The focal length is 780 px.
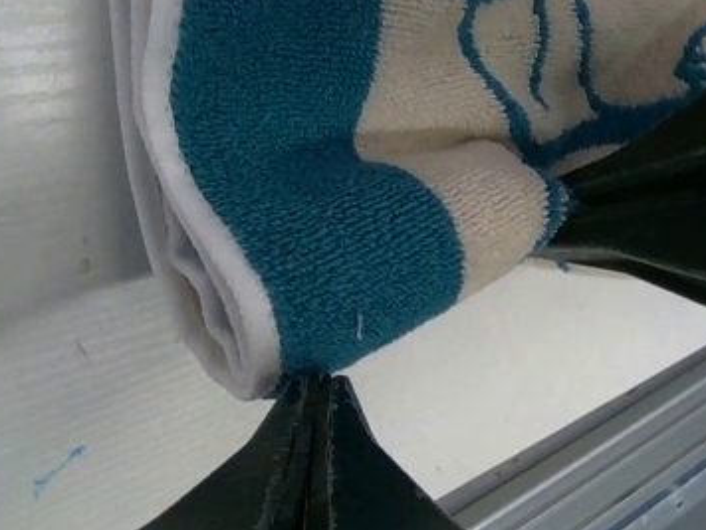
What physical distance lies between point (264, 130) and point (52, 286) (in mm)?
58

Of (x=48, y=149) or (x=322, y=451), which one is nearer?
(x=322, y=451)

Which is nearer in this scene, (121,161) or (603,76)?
(121,161)

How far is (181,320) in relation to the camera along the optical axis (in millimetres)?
169

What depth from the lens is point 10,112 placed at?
14.9 cm

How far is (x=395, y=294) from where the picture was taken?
5.97 inches

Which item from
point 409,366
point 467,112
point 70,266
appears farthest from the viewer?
point 409,366

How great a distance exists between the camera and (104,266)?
173 millimetres

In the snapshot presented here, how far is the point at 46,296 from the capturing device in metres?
0.168

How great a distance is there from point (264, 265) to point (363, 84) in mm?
54

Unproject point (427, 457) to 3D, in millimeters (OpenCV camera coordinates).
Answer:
(26, 67, 272)

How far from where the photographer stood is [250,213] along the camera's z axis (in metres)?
0.146

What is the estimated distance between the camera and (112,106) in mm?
160

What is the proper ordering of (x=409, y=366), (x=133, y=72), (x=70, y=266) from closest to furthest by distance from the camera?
(x=133, y=72)
(x=70, y=266)
(x=409, y=366)

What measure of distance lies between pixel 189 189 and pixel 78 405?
0.226 feet

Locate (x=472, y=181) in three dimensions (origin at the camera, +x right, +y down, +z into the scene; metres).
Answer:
(0.027, -0.018, 0.171)

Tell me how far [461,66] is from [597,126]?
0.179ft

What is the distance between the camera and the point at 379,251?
0.494ft

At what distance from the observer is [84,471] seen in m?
0.191

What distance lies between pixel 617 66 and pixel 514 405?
13.2cm

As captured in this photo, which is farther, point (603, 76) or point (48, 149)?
point (603, 76)

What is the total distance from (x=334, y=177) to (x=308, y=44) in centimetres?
2.8

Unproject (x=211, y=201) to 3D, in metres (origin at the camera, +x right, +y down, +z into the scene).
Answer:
(-0.027, -0.012, 0.146)
